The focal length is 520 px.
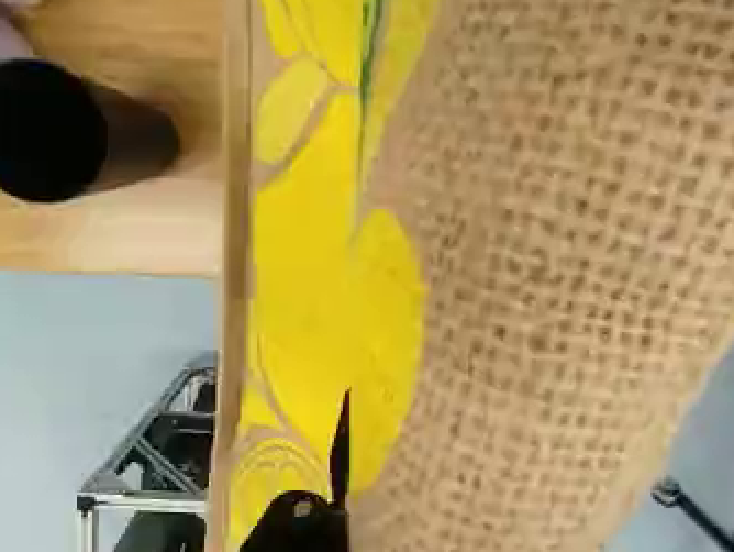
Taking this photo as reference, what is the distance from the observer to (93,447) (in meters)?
1.33

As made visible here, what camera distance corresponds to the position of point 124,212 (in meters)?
0.53

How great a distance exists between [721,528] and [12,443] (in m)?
1.93

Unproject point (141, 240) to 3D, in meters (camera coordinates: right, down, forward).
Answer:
(-0.217, -0.034, 0.534)

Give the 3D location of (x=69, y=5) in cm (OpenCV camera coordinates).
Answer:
(-26.1, -23.9, 48.9)

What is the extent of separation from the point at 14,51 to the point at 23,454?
1.19m

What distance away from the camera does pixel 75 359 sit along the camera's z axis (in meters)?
1.28

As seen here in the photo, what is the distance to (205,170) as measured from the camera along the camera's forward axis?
52.1 centimetres

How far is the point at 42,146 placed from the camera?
414 mm

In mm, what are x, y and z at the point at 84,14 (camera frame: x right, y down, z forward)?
(-249, -232, 490)

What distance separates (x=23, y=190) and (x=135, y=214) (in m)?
0.16

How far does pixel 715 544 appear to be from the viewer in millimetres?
1457

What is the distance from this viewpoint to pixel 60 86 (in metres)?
0.41

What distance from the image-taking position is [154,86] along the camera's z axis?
505mm

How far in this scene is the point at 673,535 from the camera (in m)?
1.45
